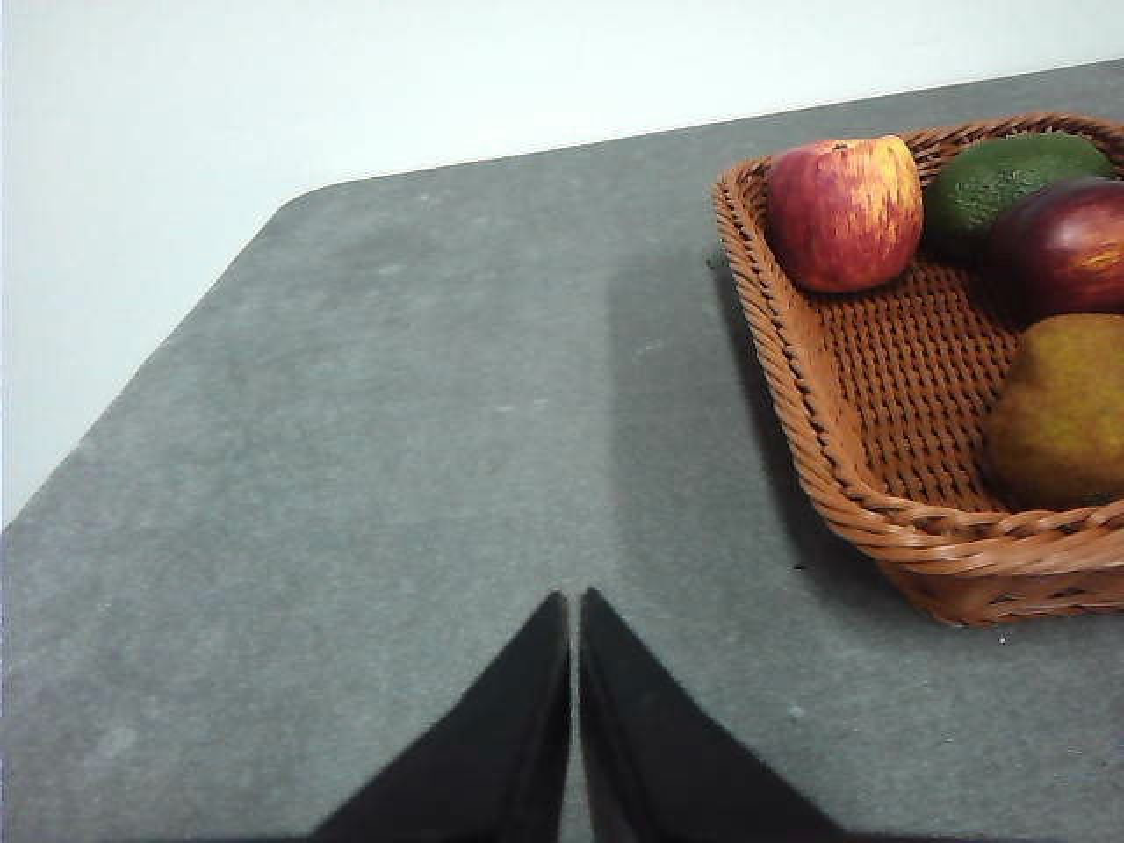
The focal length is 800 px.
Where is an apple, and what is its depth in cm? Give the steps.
Location: (845, 197)
Edges: (843, 141), (843, 290)
Size in the image = 290 - 141 = 149 px
Physical size ~ 6.7 cm
Depth = focal length * physical size / size in the image = 800 * 6.7 / 149 = 36.0 cm
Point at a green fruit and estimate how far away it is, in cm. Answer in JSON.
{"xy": [993, 174], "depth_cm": 36.5}
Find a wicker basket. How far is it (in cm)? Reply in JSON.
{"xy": [884, 376], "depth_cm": 33.2}
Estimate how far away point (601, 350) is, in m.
0.408
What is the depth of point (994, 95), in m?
0.633
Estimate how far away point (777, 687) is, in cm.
23.5
